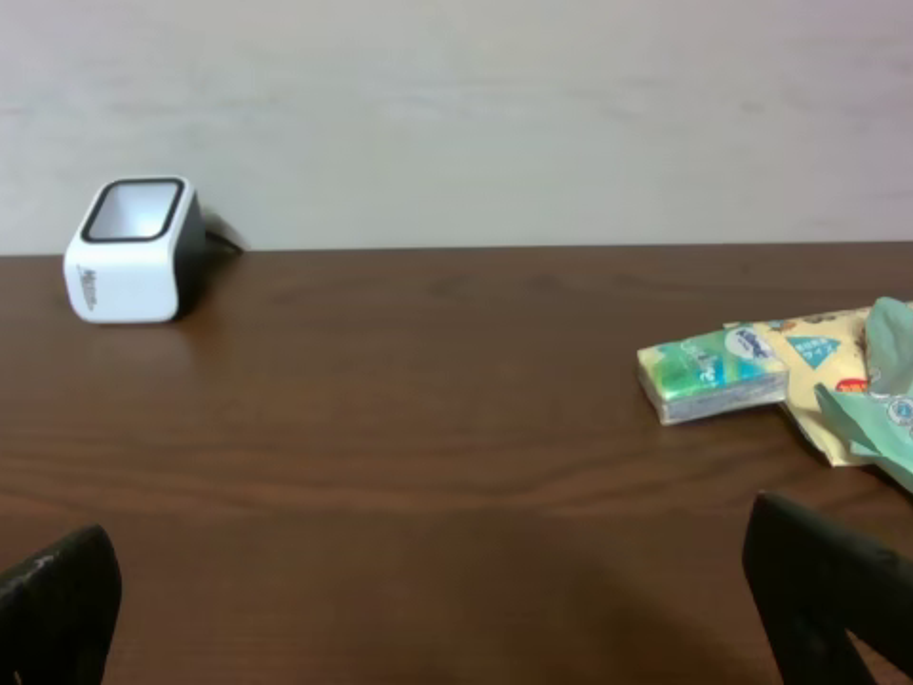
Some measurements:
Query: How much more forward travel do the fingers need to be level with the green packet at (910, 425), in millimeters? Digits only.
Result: 200
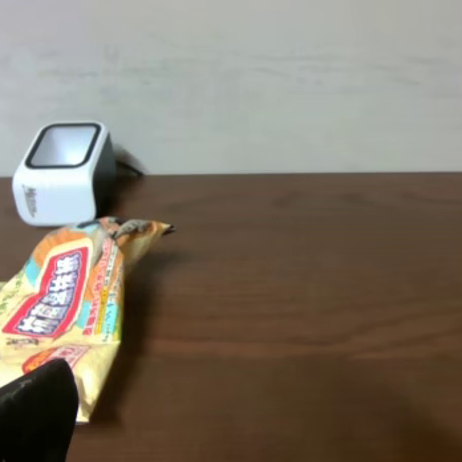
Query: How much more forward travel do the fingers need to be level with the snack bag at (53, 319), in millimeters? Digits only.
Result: 181
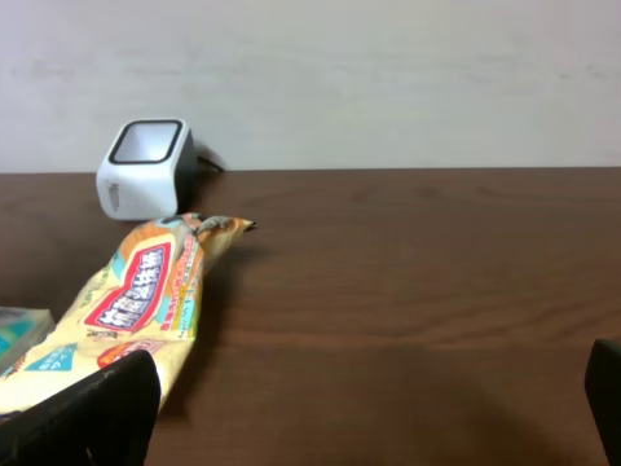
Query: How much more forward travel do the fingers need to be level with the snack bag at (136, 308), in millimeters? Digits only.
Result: 184
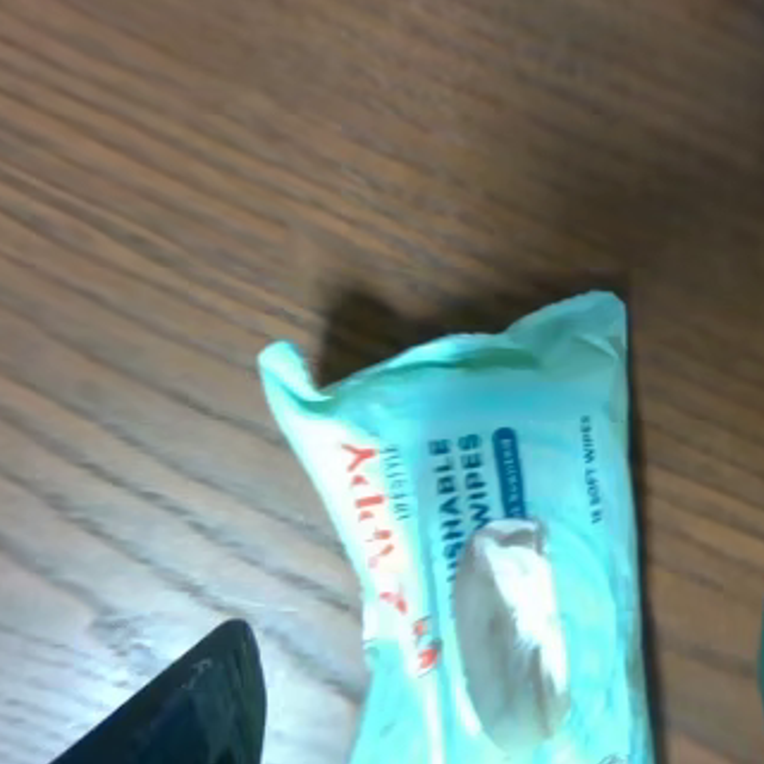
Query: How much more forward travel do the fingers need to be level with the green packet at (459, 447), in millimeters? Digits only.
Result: 54
